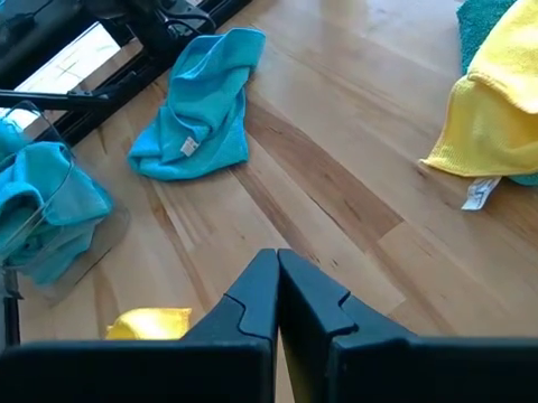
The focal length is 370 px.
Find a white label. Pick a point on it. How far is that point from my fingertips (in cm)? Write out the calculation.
Where the fingertips would meet: at (280, 264), depth ≈ 10.9 cm
White label: at (483, 185), depth ≈ 27.7 cm
Forward = object depth - fingertip depth = 27.7 - 10.9 = 16.8 cm
Right of the fingertips ≈ 17.2 cm
Down from the fingertips ≈ -3.2 cm
Total distance = √(forward² + right² + down²) = √(16.8² + 17.2² + (-3.2)²) = 24.3 cm
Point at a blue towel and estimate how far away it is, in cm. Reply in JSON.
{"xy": [192, 143], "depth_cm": 44.0}
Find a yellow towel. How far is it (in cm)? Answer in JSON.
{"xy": [521, 119], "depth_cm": 25.3}
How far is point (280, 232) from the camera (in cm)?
34.4
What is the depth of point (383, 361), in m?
0.043
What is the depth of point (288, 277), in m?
0.085
